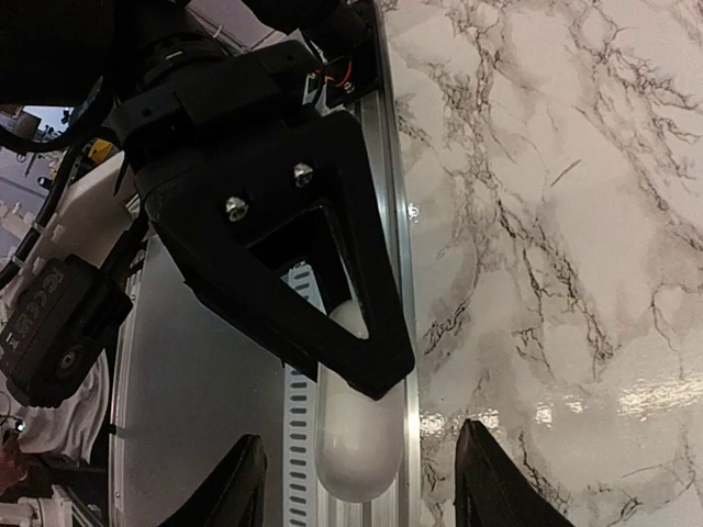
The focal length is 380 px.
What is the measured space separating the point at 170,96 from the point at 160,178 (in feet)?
0.077

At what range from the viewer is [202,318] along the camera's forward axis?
424 mm

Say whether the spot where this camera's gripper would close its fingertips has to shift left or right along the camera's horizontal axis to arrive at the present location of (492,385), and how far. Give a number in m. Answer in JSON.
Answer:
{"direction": "right", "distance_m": 0.088}

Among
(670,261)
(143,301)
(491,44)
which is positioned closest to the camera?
(670,261)

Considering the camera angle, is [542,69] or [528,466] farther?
[542,69]

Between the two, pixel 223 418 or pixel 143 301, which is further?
pixel 143 301

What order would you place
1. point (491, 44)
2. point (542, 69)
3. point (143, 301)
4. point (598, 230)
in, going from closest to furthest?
point (598, 230)
point (542, 69)
point (491, 44)
point (143, 301)

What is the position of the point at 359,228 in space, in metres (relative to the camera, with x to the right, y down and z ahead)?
(0.005, -0.009, 0.104)

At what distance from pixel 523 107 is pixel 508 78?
0.117ft

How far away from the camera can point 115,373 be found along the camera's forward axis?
0.562 m

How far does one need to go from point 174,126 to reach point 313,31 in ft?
1.125

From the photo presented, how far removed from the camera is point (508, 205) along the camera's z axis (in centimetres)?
23.4

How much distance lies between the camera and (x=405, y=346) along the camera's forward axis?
10.1 centimetres

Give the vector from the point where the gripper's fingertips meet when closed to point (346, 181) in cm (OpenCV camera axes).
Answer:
(0.0, -7.4, 1.1)

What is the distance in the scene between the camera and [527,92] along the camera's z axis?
24.7 centimetres

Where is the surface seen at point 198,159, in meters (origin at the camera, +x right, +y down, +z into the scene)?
(-0.038, -0.027, 0.093)

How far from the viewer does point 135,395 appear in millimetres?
491

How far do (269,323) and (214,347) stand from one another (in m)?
0.330

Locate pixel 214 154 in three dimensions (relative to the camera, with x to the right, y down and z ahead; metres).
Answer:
(-0.034, -0.029, 0.095)

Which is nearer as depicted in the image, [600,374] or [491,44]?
[600,374]

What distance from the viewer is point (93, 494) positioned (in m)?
0.538

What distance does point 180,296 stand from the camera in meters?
0.476

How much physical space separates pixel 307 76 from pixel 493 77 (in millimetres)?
235

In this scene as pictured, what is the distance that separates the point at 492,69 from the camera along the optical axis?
0.899 ft

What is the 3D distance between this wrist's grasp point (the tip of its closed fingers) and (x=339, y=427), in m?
0.008

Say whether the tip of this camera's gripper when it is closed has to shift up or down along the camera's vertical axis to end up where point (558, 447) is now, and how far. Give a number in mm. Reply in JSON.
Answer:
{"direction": "down", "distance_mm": 50}

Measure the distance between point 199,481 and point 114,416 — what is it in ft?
0.967
